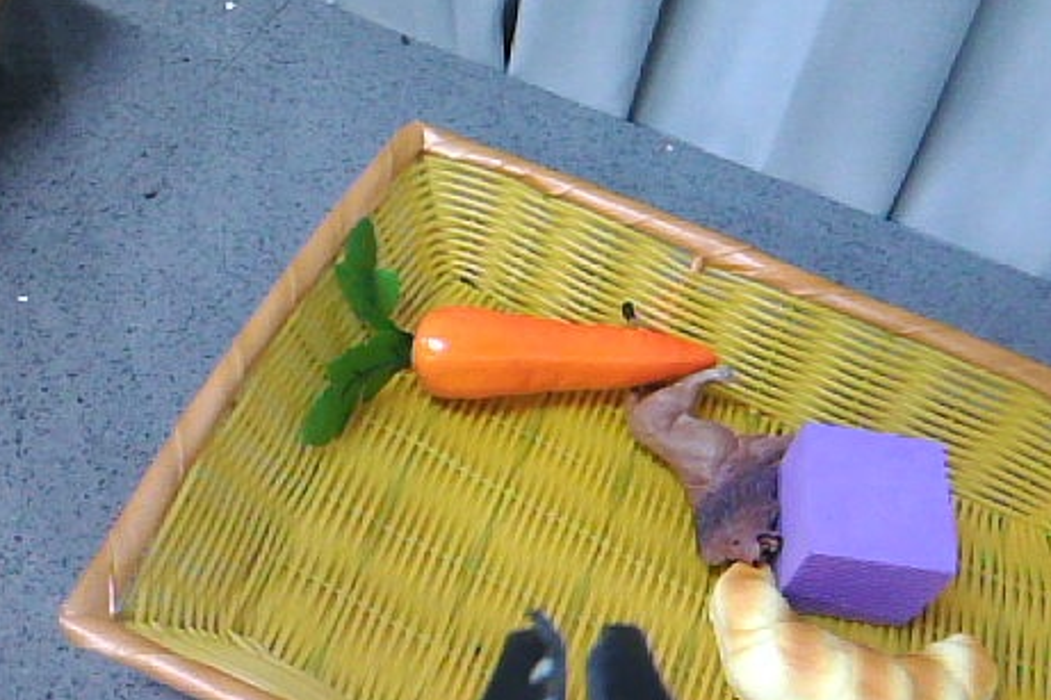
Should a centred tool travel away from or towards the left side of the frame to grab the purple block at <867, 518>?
away from

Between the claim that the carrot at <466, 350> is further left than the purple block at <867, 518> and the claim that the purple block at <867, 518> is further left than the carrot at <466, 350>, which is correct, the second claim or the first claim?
the first claim

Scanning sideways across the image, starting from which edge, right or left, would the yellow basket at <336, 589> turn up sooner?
left

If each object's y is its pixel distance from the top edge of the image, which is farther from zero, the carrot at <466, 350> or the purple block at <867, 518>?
the purple block

